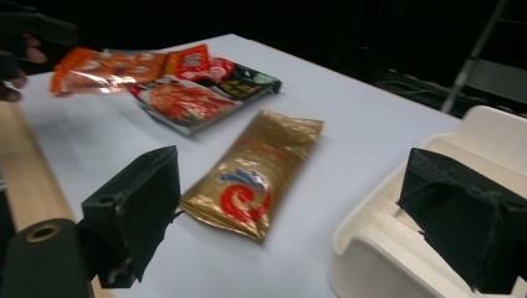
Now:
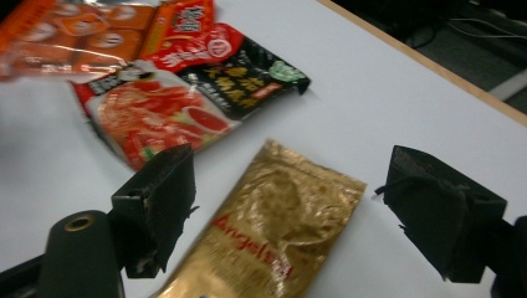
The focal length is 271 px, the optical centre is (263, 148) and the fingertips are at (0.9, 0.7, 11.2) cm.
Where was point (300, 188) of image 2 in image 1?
[284, 126]
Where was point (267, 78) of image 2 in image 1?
[253, 84]
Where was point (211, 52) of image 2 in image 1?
[212, 74]
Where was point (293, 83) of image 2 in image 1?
[272, 84]
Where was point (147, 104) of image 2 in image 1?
[180, 92]
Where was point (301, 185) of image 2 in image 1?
[285, 125]
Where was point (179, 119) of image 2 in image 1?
[203, 99]
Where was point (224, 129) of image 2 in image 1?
[232, 104]
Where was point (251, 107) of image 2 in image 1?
[246, 96]
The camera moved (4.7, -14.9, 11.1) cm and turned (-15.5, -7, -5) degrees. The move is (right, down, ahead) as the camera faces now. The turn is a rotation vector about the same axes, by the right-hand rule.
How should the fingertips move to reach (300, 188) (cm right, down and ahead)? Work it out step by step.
Same point in image 1: (284, 126)
Lens distortion: small
With the camera's turn undone = (284, 126) rotated by (15.5, 7, 5) degrees = (326, 51)
Shift in y = 51 − 188 = -137 px
Pixels from centre = 51 − 148 = -97 px
Depth = (focal length × move down − pixels from centre × move ahead) / shift = (271 × (-14.9) − (-97) × 11.1) / (-137) = (-4037.9 − (-1076.7)) / (-137) = -2961.2 / (-137) = 21.6 cm
Right of the camera = (x − centre x) × depth / focal length = (300 − 263) × 21.6 / 271 = 2.9 cm
Down from the camera = (y − centre y) × depth / focal length = (188 − 148) × 21.6 / 271 = 3.2 cm
Offset = (right, down, depth) − fingertips = (2.9, 3.2, 21.6) − (0.9, 0.7, 11.2) = (2.0, 2.5, 10.4) cm
Would closing now pinch that exact spot? no
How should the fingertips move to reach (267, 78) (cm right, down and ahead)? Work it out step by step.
Same point in image 1: (253, 84)
Lens distortion: small
With the camera's turn undone = (253, 84) rotated by (15.5, 7, 5) degrees = (297, -1)
Shift in y = -1 − 78 = -79 px
Pixels from centre = -1 − 148 = -149 px
Depth = (focal length × move down − pixels from centre × move ahead) / shift = (271 × (-14.9) − (-149) × 11.1) / (-79) = (-4037.9 − (-1653.9)) / (-79) = -2384 / (-79) = 30.2 cm
Right of the camera = (x − centre x) × depth / focal length = (267 − 263) × 30.2 / 271 = 0.4 cm
Down from the camera = (y − centre y) × depth / focal length = (78 − 148) × 30.2 / 271 = -7.8 cm
Offset = (right, down, depth) − fingertips = (0.4, -7.8, 30.2) − (0.9, 0.7, 11.2) = (-0.5, -8.5, 19.0) cm
Would closing now pinch that exact spot? no
